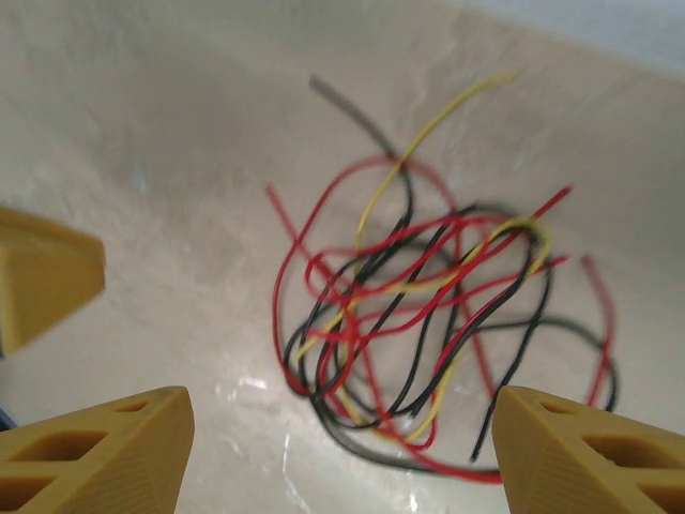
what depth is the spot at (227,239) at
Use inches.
11.3
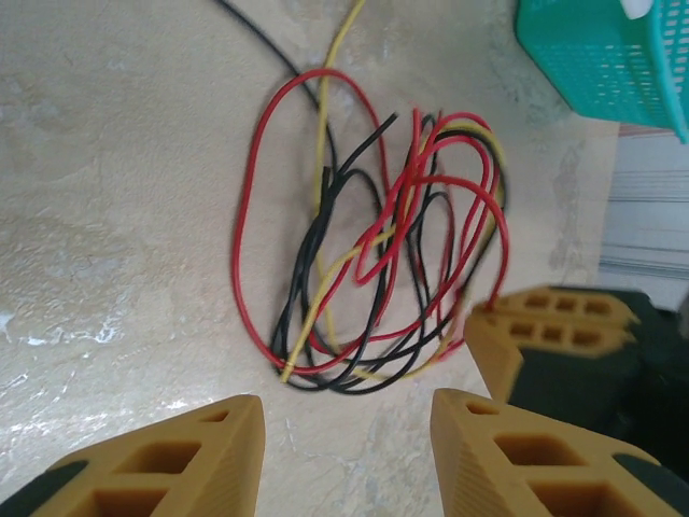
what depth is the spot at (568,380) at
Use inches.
6.0
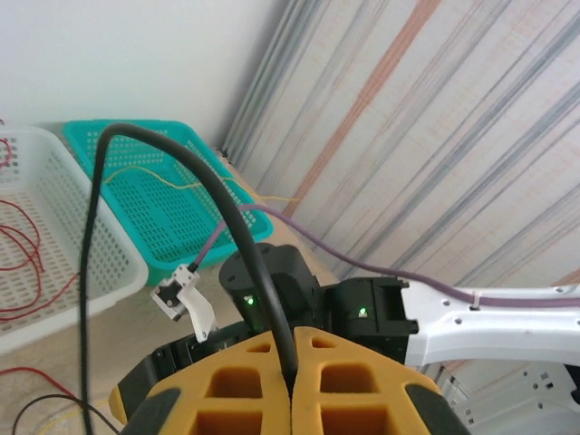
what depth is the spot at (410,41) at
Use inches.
27.0
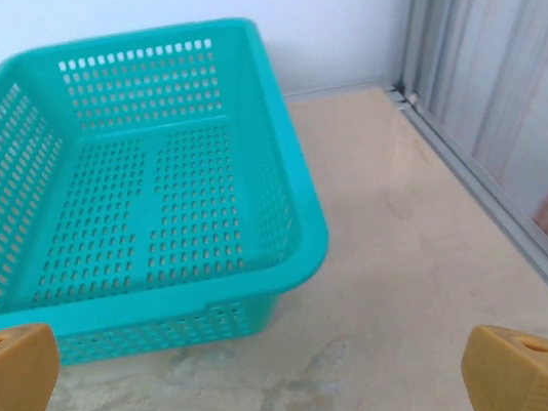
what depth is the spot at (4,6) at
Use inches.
17.1
